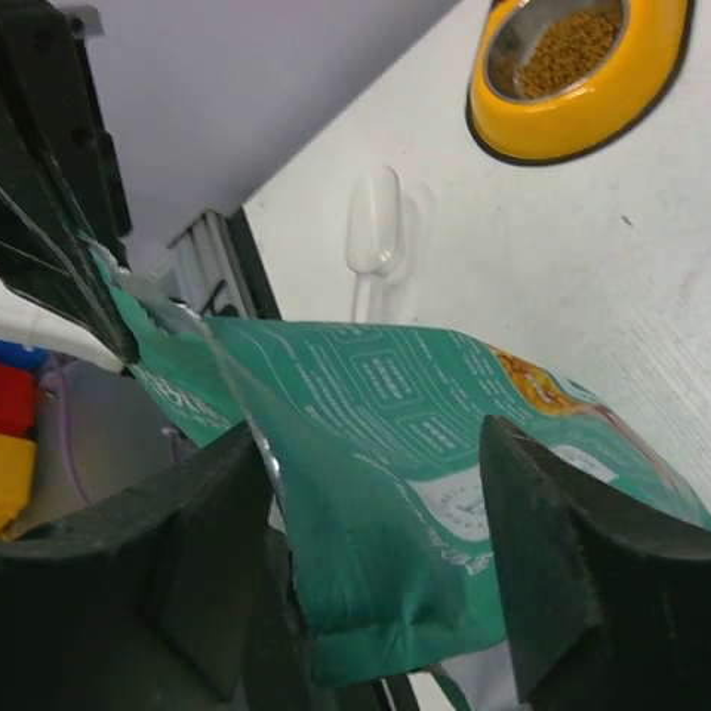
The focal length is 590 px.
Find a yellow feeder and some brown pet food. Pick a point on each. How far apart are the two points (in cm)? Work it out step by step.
Yellow feeder: pixel (563, 125), depth ≈ 52.3 cm
Brown pet food: pixel (576, 40), depth ≈ 55.2 cm
Gap across the image ≈ 9.6 cm
Depth gap = 55.2 - 52.3 = 2.9 cm
Total distance = sqrt(gap across the image^2 + depth gap^2) = sqrt(9.6^2 + 2.9^2) = 10.0 cm
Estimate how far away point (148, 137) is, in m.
0.74
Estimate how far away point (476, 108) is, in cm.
59.1
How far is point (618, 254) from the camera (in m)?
0.48
